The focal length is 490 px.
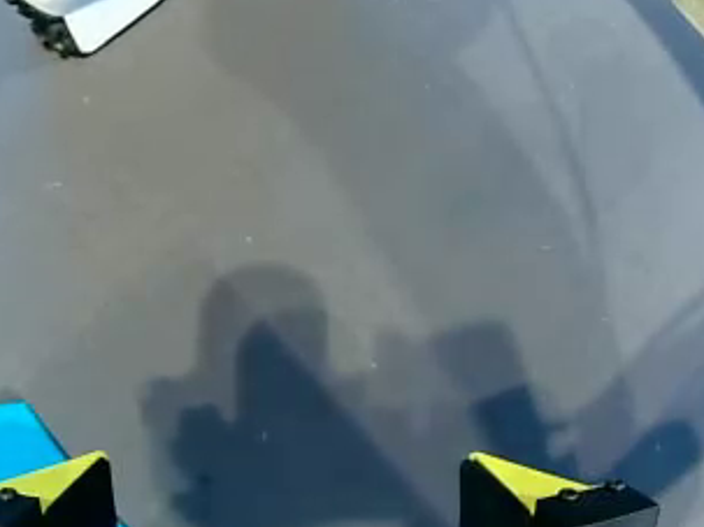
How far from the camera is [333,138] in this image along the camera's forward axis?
0.957 feet

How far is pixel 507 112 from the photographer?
0.312 meters

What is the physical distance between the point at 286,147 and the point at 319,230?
0.181 ft

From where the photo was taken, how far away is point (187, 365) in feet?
0.844

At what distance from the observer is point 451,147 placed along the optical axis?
30.1cm

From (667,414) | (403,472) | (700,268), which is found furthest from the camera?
(700,268)

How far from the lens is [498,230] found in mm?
295

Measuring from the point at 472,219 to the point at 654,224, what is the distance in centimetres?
15.3

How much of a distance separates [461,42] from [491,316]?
0.620 feet

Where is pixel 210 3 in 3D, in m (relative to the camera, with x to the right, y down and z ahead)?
(-0.094, -0.184, 0.300)

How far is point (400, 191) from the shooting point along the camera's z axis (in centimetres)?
29.1

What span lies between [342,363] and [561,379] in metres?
0.140

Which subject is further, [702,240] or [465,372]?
[702,240]

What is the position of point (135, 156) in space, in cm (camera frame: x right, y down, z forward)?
(-13.0, -6.6, 27.4)

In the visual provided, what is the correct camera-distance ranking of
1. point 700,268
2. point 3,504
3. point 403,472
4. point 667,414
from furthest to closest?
point 700,268, point 667,414, point 403,472, point 3,504

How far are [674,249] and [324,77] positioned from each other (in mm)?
283

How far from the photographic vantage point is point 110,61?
28.4cm

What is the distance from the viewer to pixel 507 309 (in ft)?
0.942

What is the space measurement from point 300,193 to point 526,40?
211 millimetres

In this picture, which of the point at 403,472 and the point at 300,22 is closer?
the point at 403,472

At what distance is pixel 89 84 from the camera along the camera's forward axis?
27.9 cm

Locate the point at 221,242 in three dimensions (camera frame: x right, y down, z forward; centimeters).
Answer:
(-7.3, -1.2, 27.2)

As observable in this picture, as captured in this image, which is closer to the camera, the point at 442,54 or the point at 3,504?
the point at 3,504
